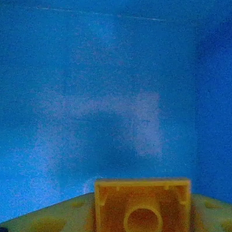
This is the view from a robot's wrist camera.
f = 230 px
Find the gripper displacement, left-right and up-down in the camera view, that aligns it with the yellow brick at (143, 195). (in centimeters) Digits only. Count right and down as positive. [0.0, -1.2]
Tell me how far into the scene the yellow brick at (143, 195) sits, measured from the camera. (in centimeters) Digits only. 8.2
